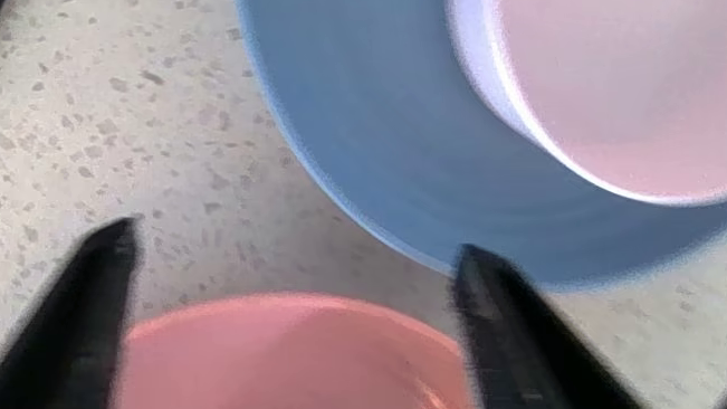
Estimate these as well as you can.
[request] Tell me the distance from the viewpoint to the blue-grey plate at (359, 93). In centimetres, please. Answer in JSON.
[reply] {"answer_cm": 20.2}
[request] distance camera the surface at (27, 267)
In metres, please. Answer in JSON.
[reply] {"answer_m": 0.184}
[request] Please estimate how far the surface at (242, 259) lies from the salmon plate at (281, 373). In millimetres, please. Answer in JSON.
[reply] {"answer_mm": 36}
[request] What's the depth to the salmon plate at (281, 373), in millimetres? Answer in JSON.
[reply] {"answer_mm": 211}
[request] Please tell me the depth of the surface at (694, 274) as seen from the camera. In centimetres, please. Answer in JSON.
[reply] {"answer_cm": 27.2}
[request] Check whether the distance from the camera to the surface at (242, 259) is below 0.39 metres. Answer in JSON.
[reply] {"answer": true}
